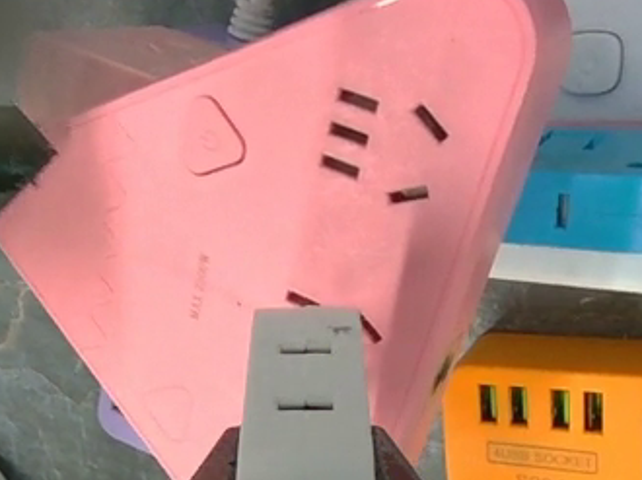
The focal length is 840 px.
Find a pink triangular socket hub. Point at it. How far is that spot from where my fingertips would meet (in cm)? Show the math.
Where the fingertips would meet: at (310, 443), depth ≈ 14.9 cm
Pink triangular socket hub: at (300, 177), depth ≈ 16.2 cm
Ahead = object depth - fingertip depth = 16.2 - 14.9 = 1.3 cm
Right of the fingertips ≈ -0.2 cm
Down from the fingertips ≈ -5.0 cm
Total distance = √(ahead² + right² + down²) = √(1.3² + (-0.2)² + (-5.0)²) = 5.2 cm
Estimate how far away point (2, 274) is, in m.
0.389
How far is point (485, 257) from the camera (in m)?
0.157
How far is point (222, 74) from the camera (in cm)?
16.1
